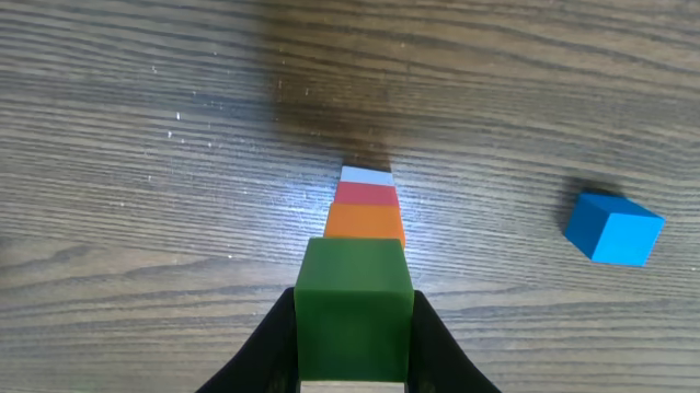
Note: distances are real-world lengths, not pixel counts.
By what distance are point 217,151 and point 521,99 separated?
152 millimetres

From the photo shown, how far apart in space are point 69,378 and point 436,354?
0.287 metres

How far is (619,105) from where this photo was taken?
0.171 meters

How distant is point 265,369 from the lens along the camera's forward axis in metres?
0.065

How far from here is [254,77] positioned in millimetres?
171

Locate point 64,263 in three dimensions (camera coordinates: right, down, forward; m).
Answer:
(-0.169, 0.040, 0.209)

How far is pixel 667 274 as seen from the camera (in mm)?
202

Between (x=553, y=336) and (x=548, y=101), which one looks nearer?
(x=548, y=101)

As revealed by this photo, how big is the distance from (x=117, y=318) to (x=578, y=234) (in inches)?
10.72

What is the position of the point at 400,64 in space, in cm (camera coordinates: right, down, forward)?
(2.3, -6.2, 16.7)

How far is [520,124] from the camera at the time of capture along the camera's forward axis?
17.5 cm

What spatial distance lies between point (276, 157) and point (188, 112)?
0.048m

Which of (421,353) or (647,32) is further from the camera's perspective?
(647,32)

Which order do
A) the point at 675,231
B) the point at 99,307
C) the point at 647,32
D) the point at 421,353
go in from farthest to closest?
the point at 99,307 > the point at 675,231 > the point at 647,32 > the point at 421,353

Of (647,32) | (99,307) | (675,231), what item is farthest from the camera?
(99,307)

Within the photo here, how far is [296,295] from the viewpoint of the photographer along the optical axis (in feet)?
0.266

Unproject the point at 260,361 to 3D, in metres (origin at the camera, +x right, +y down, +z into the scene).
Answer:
(-0.017, 0.031, 0.066)

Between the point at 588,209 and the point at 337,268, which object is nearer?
the point at 337,268

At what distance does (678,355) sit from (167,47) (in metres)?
0.341

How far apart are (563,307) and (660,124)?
0.363 ft

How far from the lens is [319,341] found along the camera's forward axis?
3.27 inches

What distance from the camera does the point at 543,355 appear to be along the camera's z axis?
0.225 m

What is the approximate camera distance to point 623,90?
0.168m
